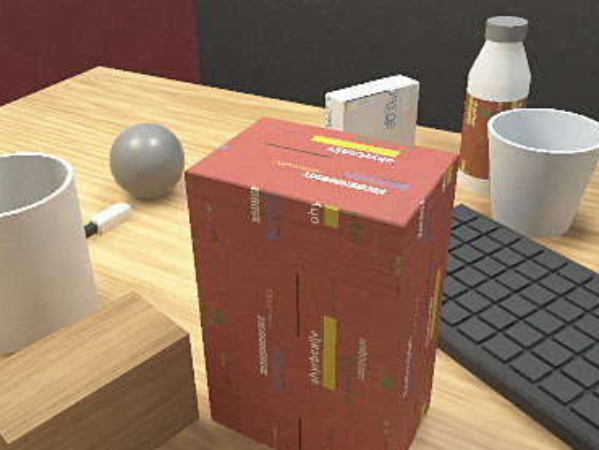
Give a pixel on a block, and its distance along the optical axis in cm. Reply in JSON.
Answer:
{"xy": [84, 405], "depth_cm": 30.2}

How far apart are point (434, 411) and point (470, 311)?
7.6cm

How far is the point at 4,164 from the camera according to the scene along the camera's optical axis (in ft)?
1.414

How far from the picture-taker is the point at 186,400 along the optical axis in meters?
0.356

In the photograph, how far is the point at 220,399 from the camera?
353 mm

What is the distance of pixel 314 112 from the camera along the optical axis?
0.746 meters

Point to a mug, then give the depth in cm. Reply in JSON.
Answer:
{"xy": [10, 253], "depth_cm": 37.5}

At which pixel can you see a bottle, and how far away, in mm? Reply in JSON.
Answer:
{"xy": [492, 96], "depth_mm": 534}

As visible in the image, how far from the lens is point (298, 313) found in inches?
11.55

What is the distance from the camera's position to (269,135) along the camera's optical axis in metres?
0.315

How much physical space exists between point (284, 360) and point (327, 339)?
0.104ft

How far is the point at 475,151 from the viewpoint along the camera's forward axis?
22.24 inches

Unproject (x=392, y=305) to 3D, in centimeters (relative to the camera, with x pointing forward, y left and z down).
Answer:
(26.6, -3.6, 3.1)

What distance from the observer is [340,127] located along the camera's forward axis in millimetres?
585

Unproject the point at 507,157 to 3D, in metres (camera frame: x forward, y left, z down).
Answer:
(0.494, -0.151, -0.049)

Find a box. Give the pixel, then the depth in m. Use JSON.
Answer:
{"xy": [322, 292], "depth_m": 0.280}

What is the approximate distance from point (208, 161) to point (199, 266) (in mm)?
52
